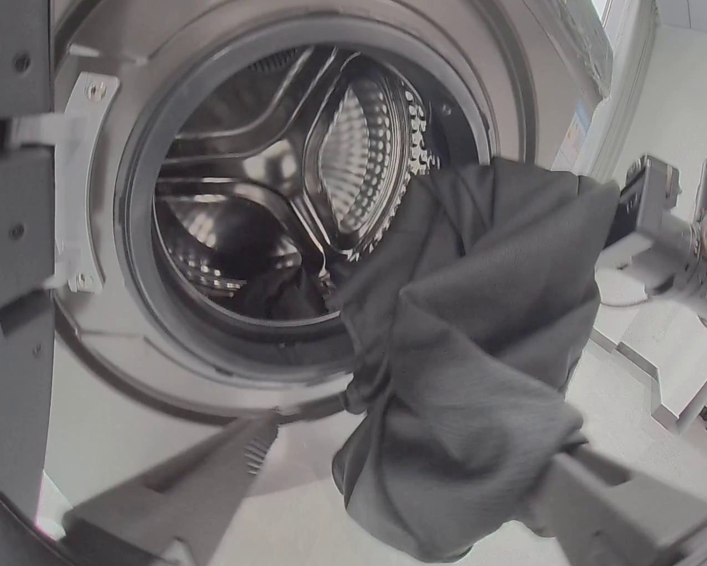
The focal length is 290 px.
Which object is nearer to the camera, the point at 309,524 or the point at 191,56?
the point at 191,56

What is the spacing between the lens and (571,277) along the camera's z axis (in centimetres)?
13.4

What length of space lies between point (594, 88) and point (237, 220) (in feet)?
1.87

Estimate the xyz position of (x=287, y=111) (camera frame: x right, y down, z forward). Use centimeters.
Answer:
(-10.3, -25.5, 38.4)

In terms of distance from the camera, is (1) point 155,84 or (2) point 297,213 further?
(2) point 297,213

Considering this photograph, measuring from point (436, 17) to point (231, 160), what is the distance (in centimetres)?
34.2

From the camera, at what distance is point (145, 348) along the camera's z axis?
0.19 metres

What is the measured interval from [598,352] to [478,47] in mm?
2305

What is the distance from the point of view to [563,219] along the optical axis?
0.421 feet

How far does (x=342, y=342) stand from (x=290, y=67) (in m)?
0.41

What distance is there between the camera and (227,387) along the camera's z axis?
24.9 centimetres

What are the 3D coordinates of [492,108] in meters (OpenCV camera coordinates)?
(0.124, -0.159, 0.214)

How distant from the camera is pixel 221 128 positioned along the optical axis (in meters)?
0.36

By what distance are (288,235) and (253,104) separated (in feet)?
0.75

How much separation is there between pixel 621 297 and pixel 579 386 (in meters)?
1.07

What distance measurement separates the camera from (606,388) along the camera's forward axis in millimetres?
1190

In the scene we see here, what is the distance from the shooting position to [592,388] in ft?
3.72

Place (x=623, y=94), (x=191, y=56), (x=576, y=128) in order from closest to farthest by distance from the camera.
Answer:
(x=191, y=56)
(x=576, y=128)
(x=623, y=94)

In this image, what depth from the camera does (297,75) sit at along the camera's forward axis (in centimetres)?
37.2

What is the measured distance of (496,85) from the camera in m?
0.20

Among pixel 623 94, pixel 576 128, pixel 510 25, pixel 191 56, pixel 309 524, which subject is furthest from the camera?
pixel 623 94

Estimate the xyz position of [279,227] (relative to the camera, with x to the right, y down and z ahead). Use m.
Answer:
(-0.133, -0.097, 0.501)
